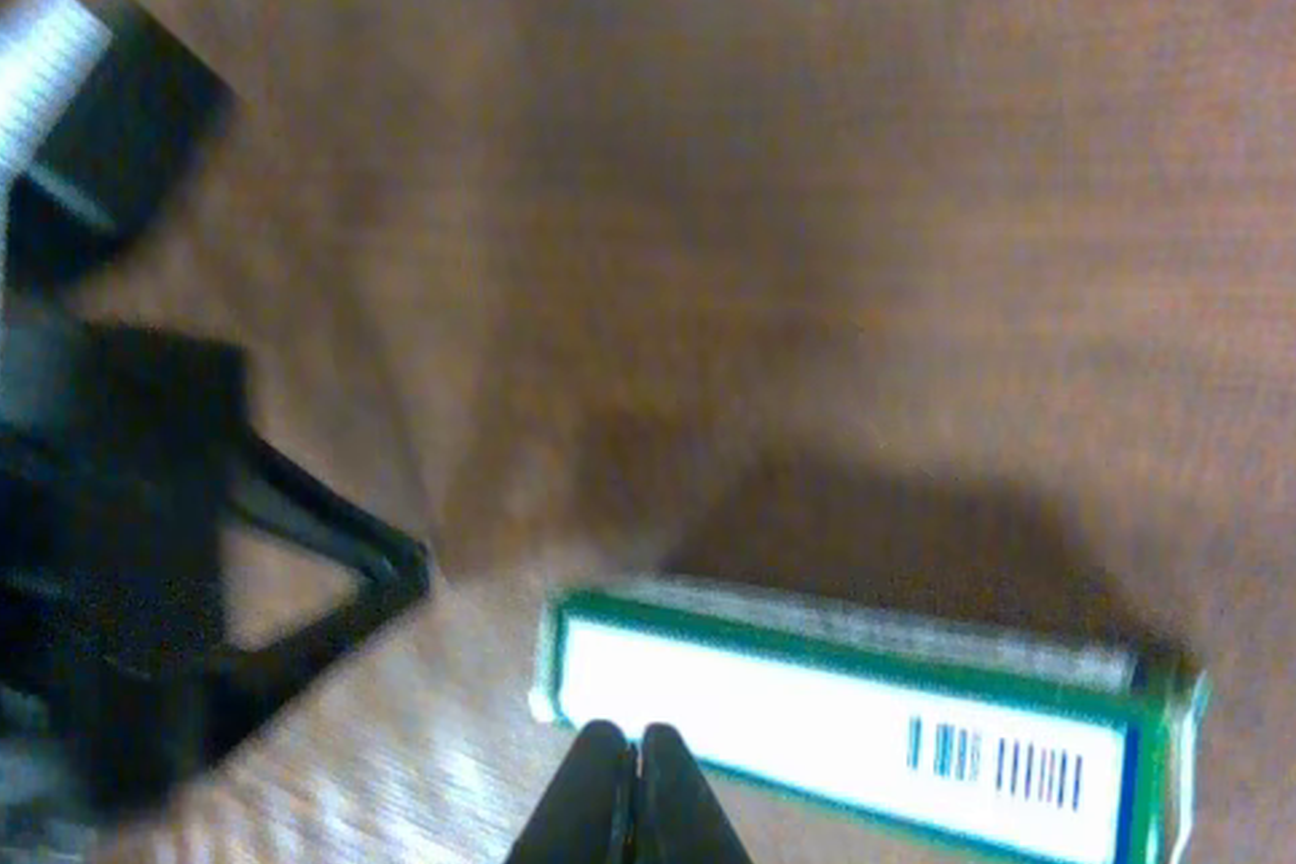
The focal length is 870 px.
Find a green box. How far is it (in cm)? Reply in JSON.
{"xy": [994, 739], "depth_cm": 11.6}
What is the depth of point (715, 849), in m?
0.07
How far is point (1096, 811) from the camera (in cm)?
10.9
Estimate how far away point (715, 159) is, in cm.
16.2
